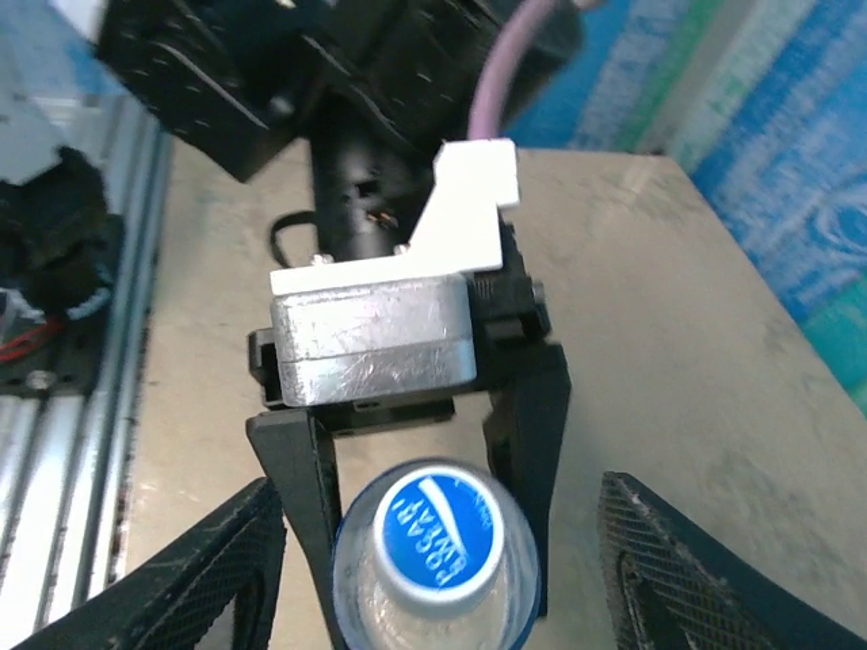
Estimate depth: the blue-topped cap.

4.5 inches

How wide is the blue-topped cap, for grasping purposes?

1.1 inches

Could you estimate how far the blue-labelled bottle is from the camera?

4.4 inches

